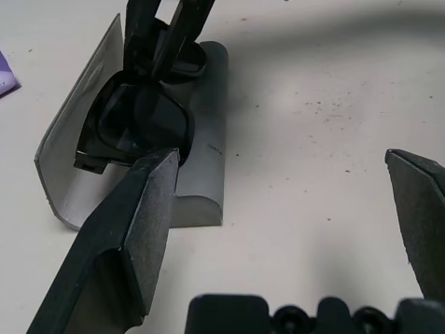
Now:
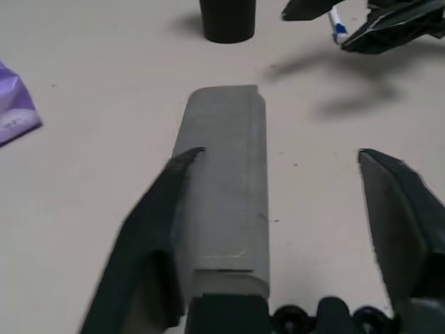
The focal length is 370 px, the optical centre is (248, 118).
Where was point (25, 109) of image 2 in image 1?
[1, 71]
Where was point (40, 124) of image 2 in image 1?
[18, 86]
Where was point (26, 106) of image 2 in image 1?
[2, 69]
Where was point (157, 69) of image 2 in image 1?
hidden
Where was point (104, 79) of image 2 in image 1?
[80, 42]
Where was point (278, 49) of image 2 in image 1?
[250, 5]
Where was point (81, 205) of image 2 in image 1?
hidden
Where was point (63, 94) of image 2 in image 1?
[40, 58]
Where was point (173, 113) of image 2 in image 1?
hidden
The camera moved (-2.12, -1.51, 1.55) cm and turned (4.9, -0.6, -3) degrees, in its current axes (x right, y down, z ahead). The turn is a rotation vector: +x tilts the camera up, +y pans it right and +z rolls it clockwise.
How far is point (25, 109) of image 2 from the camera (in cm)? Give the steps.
In image 1: (1, 71)
Lens distortion: small
Without the rotation = (1, 71) rotated by (-4.9, 0.6, 3) degrees = (11, 91)
Shift in y = 91 - 109 = -18 px
Pixels from centre = 91 - 118 = -27 px
Depth = (focal length × move down - pixels from centre × move ahead) / shift = (370 × (-1.51) - (-27) × 1.55) / (-18) = (-558.7 - (-41.85)) / (-18) = -516.85 / (-18) = 28.7 cm
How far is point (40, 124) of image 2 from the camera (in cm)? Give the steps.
In image 1: (18, 86)
Lens distortion: small
Without the rotation = (18, 86) rotated by (-4.9, 0.6, 3) degrees = (26, 106)
Shift in y = 106 - 124 = -18 px
Pixels from centre = 106 - 118 = -12 px
Depth = (focal length × move down - pixels from centre × move ahead) / shift = (370 × (-1.51) - (-12) × 1.55) / (-18) = (-558.7 - (-18.6)) / (-18) = -540.1 / (-18) = 30.0 cm
